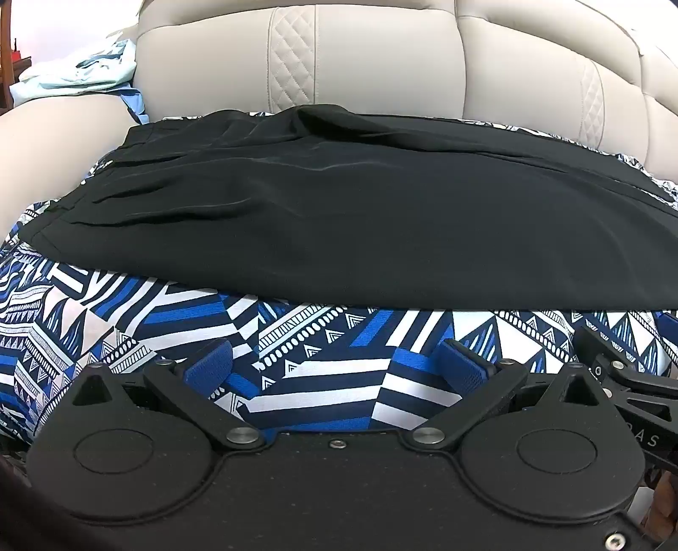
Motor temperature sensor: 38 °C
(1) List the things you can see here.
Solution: Black fabric, patterned cloth, pale sofa, light blue cloth, black gripper
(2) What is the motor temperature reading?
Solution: The motor temperature reads 38 °C.
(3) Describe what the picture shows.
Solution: A piece of plain black fabric lies on a blue, white and black patterned cloth on a pale padded sofa, with a black gripper in the foreground.
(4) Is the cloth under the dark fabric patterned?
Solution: Yes, it has a bold pattern of stripes and triangles.
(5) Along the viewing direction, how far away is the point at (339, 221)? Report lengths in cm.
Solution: 19.7
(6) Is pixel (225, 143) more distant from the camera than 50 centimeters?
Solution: No
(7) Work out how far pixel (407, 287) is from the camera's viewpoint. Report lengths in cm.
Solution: 16.7
